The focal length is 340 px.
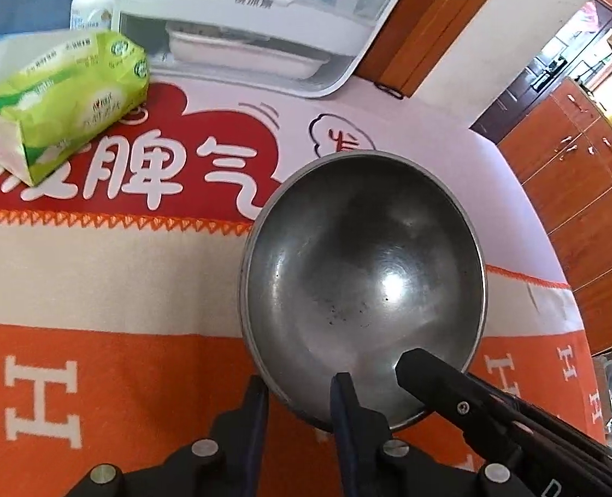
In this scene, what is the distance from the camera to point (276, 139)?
0.292 m

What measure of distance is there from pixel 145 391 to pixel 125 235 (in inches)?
3.76

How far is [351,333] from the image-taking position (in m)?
0.148

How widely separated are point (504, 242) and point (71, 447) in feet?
1.518

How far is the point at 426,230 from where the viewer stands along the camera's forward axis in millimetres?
150

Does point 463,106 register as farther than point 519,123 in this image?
No

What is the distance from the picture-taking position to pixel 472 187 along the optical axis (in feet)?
1.357

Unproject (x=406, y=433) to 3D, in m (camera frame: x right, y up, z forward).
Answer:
(0.067, -0.118, 0.188)

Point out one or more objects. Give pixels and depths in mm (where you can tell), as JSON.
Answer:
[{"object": "steel bowl", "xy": [362, 280], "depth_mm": 154}, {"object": "white lidded dish cabinet", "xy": [253, 1]}, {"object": "orange tablecloth", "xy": [78, 367], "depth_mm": 135}, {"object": "green tissue pack", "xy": [56, 100], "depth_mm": 156}]

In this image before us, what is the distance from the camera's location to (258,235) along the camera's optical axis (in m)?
0.127

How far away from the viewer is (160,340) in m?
0.162

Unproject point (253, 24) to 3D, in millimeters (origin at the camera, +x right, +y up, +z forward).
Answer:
(-43, 199, 246)

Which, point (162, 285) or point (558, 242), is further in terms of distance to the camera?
point (558, 242)

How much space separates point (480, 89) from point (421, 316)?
0.535 metres

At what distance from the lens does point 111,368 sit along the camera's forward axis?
14.3cm

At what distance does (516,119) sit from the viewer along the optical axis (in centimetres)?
215.8

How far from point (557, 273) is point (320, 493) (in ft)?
1.591

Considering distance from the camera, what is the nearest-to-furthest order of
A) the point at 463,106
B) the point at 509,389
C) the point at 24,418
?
1. the point at 24,418
2. the point at 509,389
3. the point at 463,106
